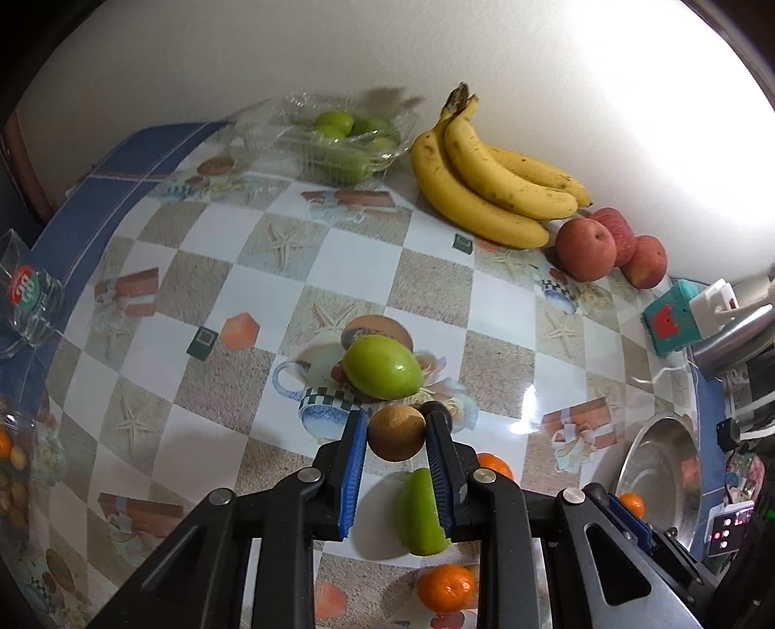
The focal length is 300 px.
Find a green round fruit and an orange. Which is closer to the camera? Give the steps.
Green round fruit: pixel (380, 367), depth ≈ 17.6 cm
Orange: pixel (445, 591), depth ≈ 13.0 cm
Depths: 13.0 < 17.6
Closer: orange
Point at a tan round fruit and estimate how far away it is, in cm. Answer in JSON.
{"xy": [396, 428], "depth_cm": 12.1}
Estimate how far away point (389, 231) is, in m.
0.258
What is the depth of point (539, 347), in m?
0.239
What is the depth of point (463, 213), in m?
0.262
